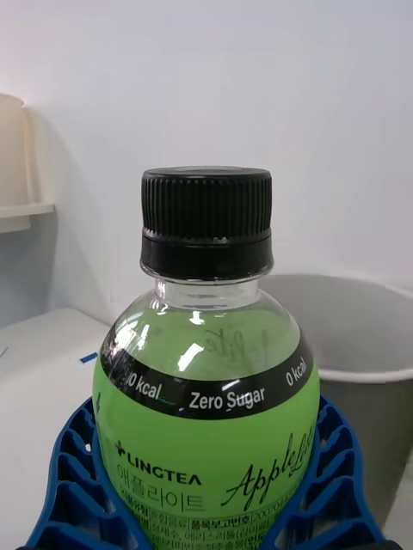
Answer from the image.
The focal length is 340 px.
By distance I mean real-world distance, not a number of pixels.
The direct distance between the spot at pixel (x=391, y=75) and the spot at pixel (x=312, y=221) works out to 15.3 centimetres.
The camera depth at the spot at pixel (x=312, y=221) is 38.6 centimetres.
The distance separating the spot at pixel (x=329, y=321) and the spot at pixel (x=232, y=28) is roughly 36.3 centimetres.
Of the spot at pixel (x=143, y=27) and the spot at pixel (x=329, y=321), the one nearer the lens is the spot at pixel (x=329, y=321).
From the camera's viewpoint, the farther of the spot at pixel (x=232, y=28) and the spot at pixel (x=35, y=80) is the spot at pixel (x=35, y=80).
